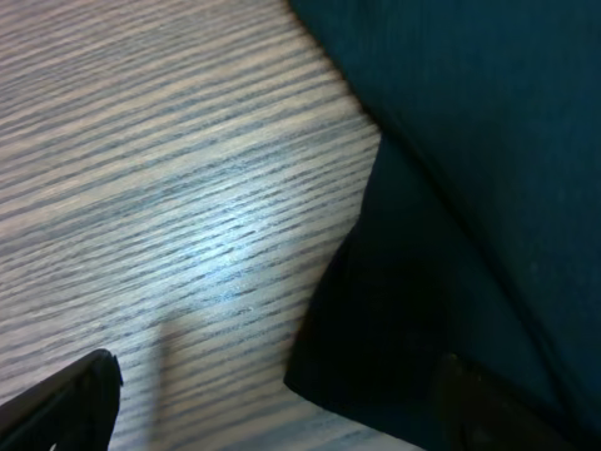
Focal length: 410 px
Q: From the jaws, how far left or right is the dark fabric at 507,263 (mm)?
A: 67 to the right
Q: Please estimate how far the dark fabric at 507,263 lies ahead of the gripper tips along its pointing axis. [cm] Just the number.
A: 3.0
